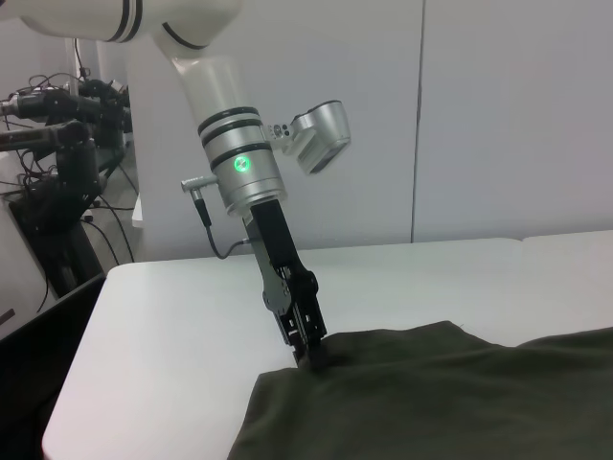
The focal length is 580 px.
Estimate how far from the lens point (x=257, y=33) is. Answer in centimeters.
76.6 centimeters.

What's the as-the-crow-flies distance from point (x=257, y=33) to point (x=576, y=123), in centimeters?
49.2 centimeters.

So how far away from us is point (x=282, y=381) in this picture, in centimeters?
48.1 centimeters.

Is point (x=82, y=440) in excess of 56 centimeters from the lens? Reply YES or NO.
NO.

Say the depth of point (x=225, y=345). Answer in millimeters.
573 millimeters.

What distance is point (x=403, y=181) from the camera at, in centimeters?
86.1 centimeters.

